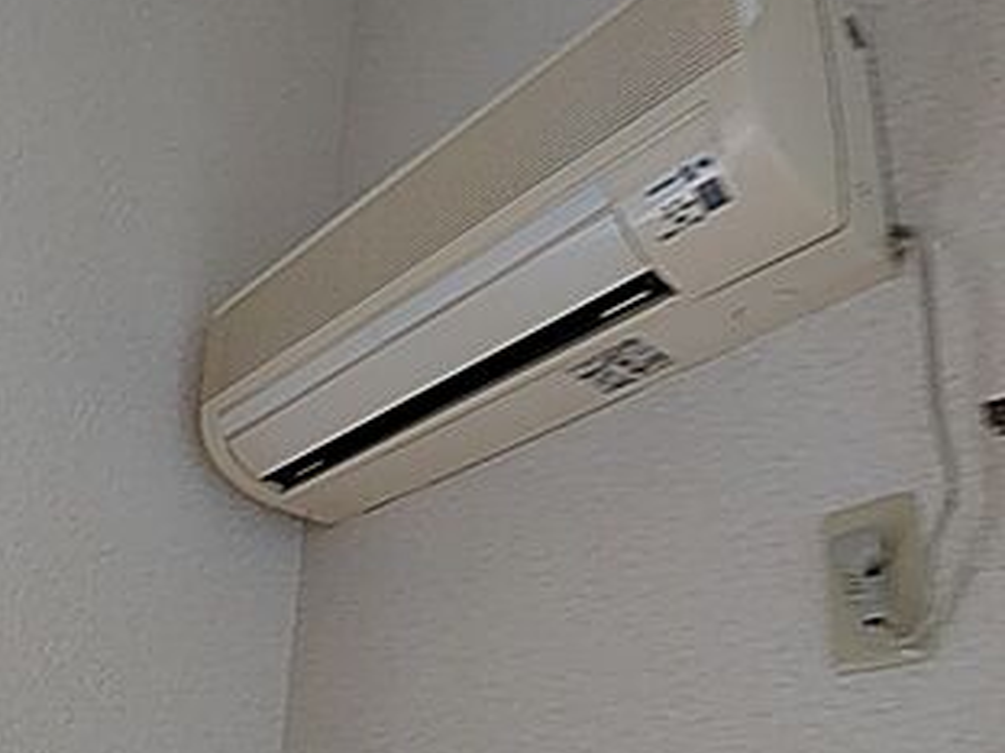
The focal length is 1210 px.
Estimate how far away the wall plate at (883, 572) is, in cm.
85.8
